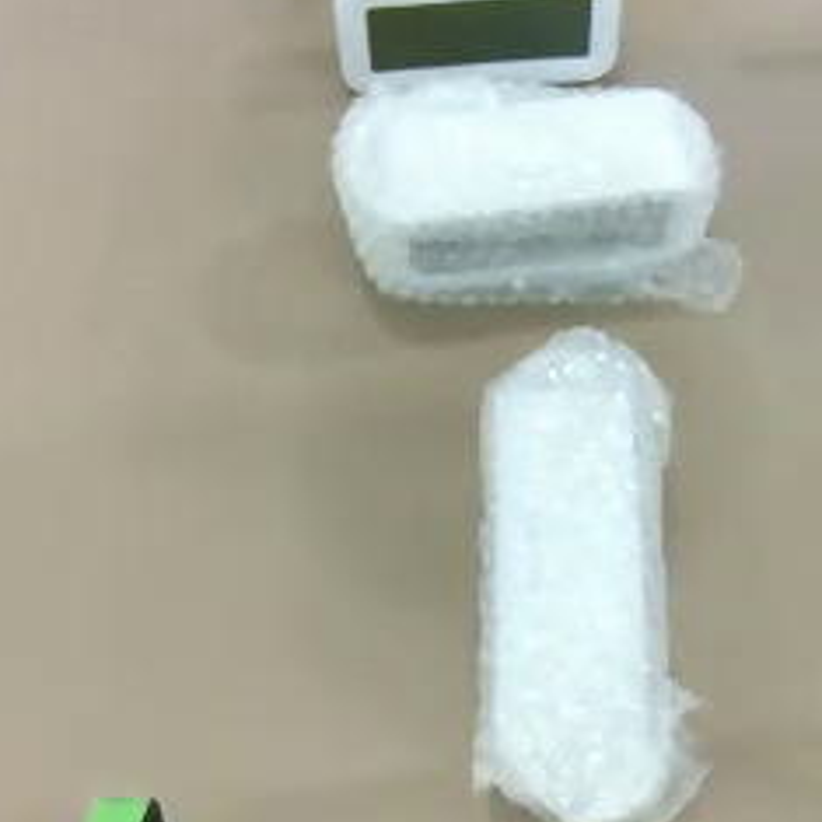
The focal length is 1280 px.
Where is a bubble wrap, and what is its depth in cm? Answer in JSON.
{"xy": [578, 739], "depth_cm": 36.9}
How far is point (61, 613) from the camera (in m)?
0.480
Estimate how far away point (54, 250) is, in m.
0.577
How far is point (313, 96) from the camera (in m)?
0.625
